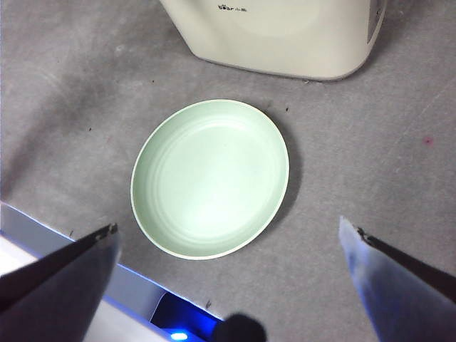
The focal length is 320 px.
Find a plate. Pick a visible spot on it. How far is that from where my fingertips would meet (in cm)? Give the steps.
Where the fingertips would meet: pixel (233, 232), depth ≈ 13.4 cm
Plate: pixel (210, 177), depth ≈ 39.2 cm
Ahead = object depth − fingertip depth = 39.2 − 13.4 = 25.8 cm
Right of the fingertips ≈ -2.8 cm
Down from the fingertips ≈ -1.6 cm
Total distance = √(ahead² + right² + down²) = √(25.8² + (-2.8)² + (-1.6)²) = 26.0 cm
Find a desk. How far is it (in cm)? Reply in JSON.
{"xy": [72, 106], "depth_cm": 51.4}
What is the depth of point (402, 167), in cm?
33.6
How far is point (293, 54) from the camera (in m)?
0.35
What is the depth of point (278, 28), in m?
0.32
